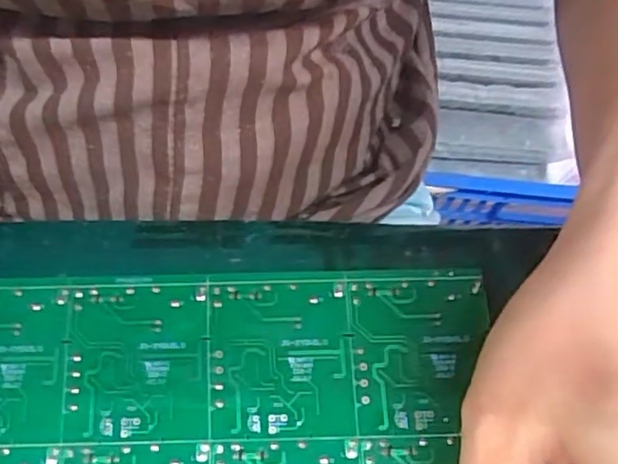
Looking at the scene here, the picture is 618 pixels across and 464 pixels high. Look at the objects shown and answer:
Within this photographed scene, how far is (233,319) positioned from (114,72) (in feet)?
0.439

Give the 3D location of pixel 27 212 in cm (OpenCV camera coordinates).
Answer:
(-15.4, -1.0, 31.7)

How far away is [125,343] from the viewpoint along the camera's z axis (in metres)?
0.185

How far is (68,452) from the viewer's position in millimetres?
170

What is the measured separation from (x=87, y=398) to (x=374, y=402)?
9.0cm

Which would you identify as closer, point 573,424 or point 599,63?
point 573,424

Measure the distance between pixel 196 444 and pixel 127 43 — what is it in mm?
172

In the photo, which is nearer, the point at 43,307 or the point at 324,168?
the point at 43,307

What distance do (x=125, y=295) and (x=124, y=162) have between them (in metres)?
0.115

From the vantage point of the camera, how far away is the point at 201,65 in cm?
26.6

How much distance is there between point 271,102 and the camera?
29.3 centimetres

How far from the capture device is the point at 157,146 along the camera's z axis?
28.2cm

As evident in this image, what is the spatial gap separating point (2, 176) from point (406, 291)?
21.7 cm

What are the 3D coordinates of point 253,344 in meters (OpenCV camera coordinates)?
(-0.018, 0.037, 0.190)

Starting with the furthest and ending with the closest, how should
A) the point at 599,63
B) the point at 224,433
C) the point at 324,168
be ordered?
the point at 324,168
the point at 599,63
the point at 224,433

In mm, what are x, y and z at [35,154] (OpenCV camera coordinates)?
(-135, -38, 288)

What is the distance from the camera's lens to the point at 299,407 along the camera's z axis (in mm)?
183

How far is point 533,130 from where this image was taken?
909 millimetres

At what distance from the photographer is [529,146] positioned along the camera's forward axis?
895 millimetres

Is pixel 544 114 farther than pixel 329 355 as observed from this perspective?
Yes

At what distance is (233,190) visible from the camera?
0.968 feet

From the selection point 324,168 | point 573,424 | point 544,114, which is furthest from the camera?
point 544,114
